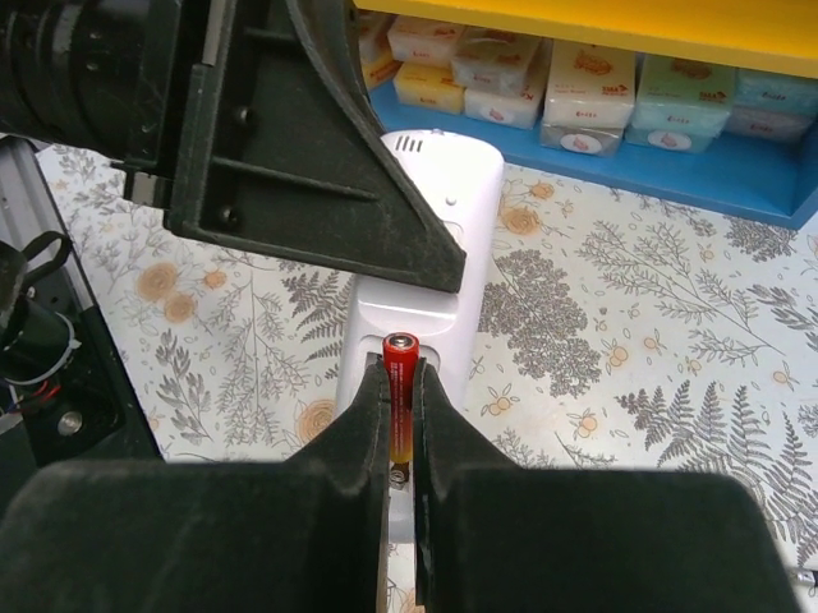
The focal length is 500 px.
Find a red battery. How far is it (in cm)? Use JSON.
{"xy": [401, 348], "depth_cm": 13.7}
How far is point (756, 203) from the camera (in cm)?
40.4
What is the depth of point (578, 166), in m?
0.443
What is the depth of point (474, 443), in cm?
8.8
